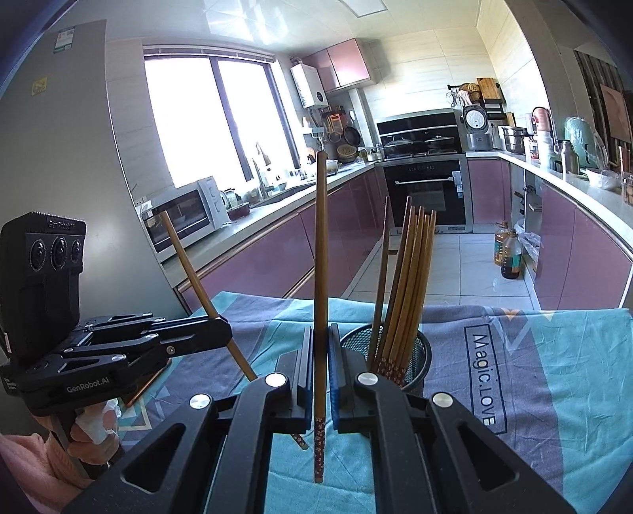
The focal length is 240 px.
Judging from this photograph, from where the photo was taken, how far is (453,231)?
209.3 centimetres

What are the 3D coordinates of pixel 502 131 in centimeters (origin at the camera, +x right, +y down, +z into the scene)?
(155.9, -120.7, 133.3)

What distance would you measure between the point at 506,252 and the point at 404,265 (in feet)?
5.375

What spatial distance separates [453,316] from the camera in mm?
303

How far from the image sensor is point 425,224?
0.202 m

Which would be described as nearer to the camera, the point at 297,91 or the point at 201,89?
the point at 201,89

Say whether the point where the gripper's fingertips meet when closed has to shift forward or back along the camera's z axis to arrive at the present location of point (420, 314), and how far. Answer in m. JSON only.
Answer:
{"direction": "forward", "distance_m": 0.064}

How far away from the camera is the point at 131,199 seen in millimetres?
447

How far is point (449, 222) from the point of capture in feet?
6.842

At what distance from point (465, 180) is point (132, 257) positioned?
235.2cm

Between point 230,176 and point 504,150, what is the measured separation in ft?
7.572

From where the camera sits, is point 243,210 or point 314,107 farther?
point 314,107

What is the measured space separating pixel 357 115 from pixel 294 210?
202.4 cm

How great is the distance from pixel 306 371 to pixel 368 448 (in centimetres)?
18.2

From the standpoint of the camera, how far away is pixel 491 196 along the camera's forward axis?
1.715 metres

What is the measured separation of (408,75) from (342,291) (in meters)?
2.420

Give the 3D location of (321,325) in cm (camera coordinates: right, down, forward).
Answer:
(0.1, 2.4, 11.1)

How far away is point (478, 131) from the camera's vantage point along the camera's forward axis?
1.638m

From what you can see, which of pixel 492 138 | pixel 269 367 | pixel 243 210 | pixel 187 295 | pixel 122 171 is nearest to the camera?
pixel 269 367

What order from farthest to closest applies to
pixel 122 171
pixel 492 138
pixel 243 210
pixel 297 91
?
pixel 297 91
pixel 492 138
pixel 243 210
pixel 122 171

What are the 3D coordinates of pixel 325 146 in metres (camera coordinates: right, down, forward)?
(0.078, -1.356, 2.348)

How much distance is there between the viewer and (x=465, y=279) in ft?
4.825

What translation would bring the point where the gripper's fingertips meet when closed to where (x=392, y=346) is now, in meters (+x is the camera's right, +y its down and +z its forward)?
(0.064, 0.027, 0.069)

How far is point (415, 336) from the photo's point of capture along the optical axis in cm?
19.2

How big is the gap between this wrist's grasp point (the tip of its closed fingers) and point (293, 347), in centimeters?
23.9

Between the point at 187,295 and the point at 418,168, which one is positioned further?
the point at 418,168

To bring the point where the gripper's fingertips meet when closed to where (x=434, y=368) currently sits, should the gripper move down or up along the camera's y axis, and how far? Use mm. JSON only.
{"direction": "down", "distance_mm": 77}
